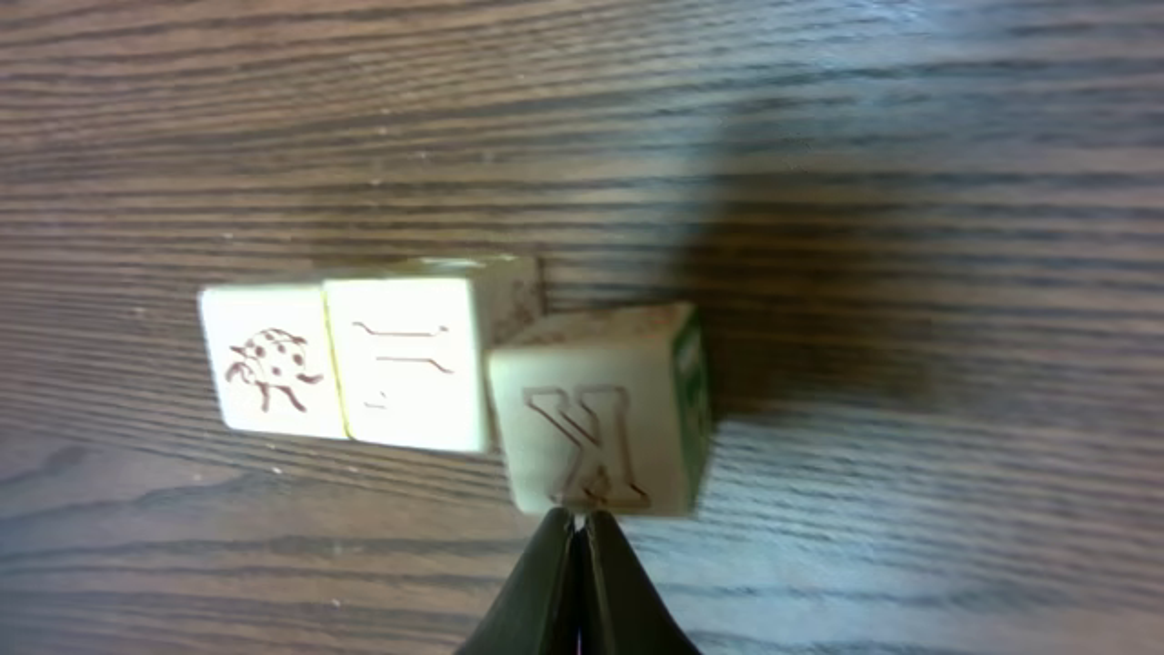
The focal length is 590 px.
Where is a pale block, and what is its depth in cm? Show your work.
Position in the image: (264, 319)
Endpoints: (259, 285), (282, 432)
Size in the image = √((282 - 259)² + (432 - 285)²) = 149 px
Physical size ≈ 2.8 cm
Distance from the camera = focal length × physical size / size in the image = 590 × 2.8 / 149 = 11.1 cm
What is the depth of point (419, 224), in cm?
12.7
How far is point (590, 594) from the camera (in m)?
0.069
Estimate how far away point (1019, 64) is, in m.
0.087
